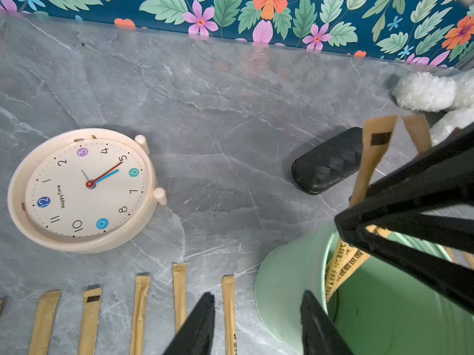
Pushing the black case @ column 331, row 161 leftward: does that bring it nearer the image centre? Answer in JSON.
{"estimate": "yes"}

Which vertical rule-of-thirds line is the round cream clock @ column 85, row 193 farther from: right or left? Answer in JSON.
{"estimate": "right"}

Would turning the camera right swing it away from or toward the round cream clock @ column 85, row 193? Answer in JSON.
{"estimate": "away from"}

